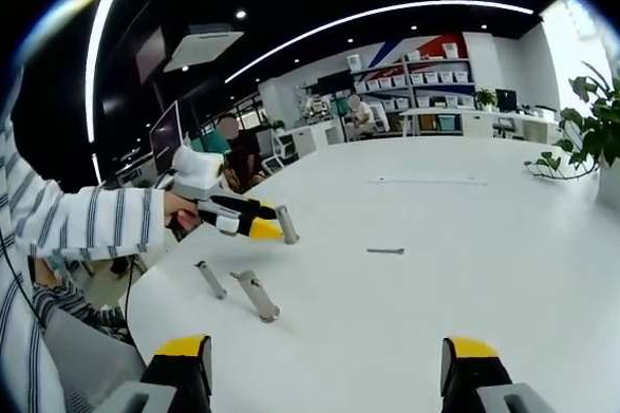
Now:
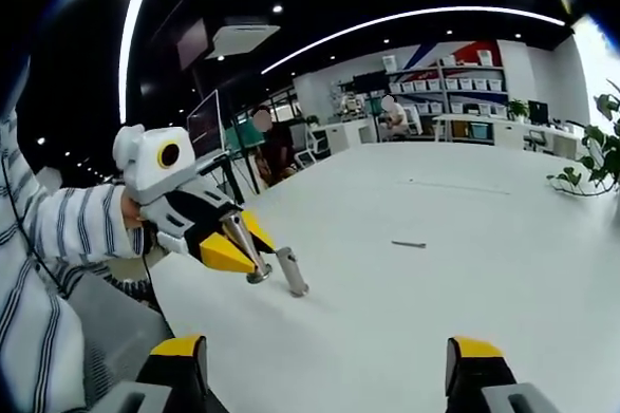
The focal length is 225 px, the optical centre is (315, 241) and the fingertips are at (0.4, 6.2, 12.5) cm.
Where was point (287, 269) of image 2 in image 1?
[253, 295]
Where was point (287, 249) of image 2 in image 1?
[250, 273]
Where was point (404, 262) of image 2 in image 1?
[381, 270]
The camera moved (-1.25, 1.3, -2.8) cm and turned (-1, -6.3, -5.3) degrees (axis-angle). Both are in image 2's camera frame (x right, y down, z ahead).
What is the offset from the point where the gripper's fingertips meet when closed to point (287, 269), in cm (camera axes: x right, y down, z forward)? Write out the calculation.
Match in image 1: (253, 295)
Lens distortion: too large to triangulate
Depth: about 26.2 cm
Right of the camera = (x - centre x) * depth / focal length = (287 - 315) * 26.2 / 225 = -3.3 cm
Down from the camera = (y - centre y) * depth / focal length = (269 - 241) * 26.2 / 225 = 3.3 cm
From the fingertips = (right, down, depth) - fingertips = (-3.3, 3.3, 26.2) - (0.4, 6.2, 12.5) = (-3.7, -2.9, 13.7) cm
Is that point where the fingertips would close? no
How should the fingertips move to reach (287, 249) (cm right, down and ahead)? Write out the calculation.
Match in image 1: (250, 273)
Lens distortion: too large to triangulate
Depth: about 25.8 cm
Right of the camera = (x - centre x) * depth / focal length = (287 - 315) * 25.8 / 225 = -3.2 cm
Down from the camera = (y - centre y) * depth / focal length = (249 - 241) * 25.8 / 225 = 0.9 cm
From the fingertips = (right, down, depth) - fingertips = (-3.2, 0.9, 25.8) - (0.4, 6.2, 12.5) = (-3.6, -5.3, 13.3) cm
Is that point where the fingertips would close? no
